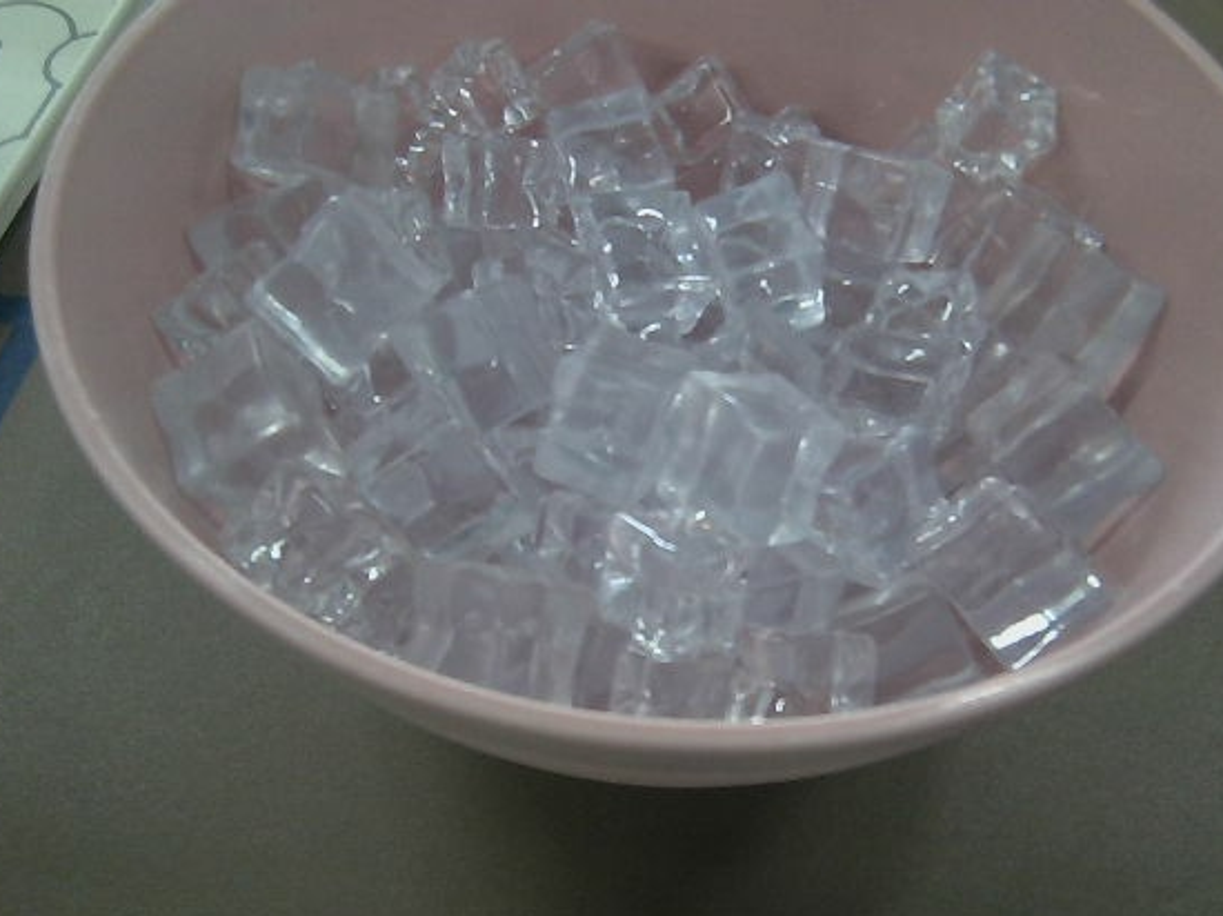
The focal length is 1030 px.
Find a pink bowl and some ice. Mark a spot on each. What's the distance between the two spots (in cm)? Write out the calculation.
Pink bowl: pixel (1168, 161), depth ≈ 19.6 cm
Ice: pixel (1021, 583), depth ≈ 16.7 cm
Gap across the image ≈ 8.8 cm
Depth gap = 19.6 - 16.7 = 2.9 cm
Distance = √(gap across the image² + depth gap²) = √(8.8² + 2.9²) = 9.3 cm
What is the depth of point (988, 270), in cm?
21.3
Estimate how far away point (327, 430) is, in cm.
17.2
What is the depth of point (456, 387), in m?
0.18
